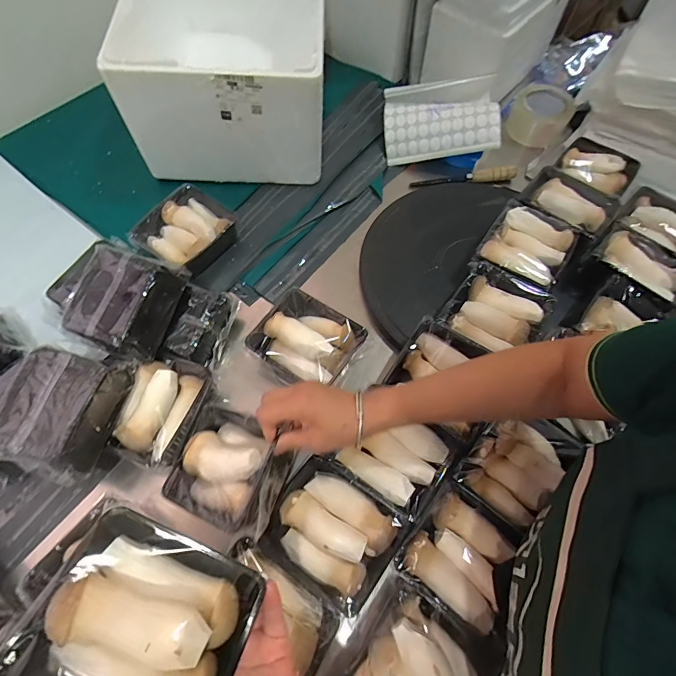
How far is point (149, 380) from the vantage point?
53.6 centimetres

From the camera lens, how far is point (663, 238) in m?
0.641

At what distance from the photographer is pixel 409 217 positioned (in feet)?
2.251

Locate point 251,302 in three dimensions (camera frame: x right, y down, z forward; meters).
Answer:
(-0.145, -0.059, 0.658)

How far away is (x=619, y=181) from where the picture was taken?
0.708m

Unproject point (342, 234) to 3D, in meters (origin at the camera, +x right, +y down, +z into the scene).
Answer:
(0.008, -0.192, 0.732)

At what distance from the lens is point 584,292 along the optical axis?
635mm

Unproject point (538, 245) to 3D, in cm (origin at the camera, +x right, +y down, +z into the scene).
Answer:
(32.3, -14.9, 63.6)

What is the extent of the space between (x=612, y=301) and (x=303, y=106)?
542 mm

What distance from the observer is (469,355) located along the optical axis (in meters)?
0.546

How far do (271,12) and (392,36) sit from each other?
10.25 inches

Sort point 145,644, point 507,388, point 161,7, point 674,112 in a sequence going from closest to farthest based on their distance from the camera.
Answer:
point 145,644
point 507,388
point 674,112
point 161,7

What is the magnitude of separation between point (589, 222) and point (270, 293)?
0.534 m

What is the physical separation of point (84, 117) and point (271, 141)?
454 millimetres

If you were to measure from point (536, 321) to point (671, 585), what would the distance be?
405 mm

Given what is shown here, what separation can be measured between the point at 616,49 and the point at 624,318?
48.5 cm

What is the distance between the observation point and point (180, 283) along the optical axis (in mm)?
547

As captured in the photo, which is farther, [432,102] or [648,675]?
[432,102]

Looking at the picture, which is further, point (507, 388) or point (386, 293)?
point (386, 293)

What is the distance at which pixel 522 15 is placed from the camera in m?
0.646

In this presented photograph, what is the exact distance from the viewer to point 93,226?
0.725 meters

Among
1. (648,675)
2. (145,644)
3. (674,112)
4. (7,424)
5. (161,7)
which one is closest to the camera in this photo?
(648,675)

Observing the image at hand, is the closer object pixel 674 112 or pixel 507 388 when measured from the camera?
pixel 507 388
